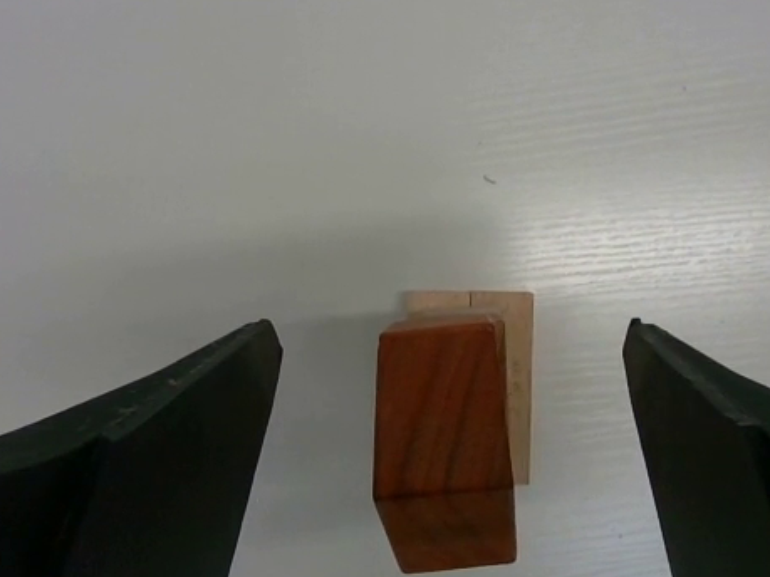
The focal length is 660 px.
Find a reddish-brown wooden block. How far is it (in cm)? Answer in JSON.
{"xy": [443, 465], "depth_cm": 16.3}
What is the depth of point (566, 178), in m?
0.268
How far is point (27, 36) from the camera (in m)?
0.270
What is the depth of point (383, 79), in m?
0.269
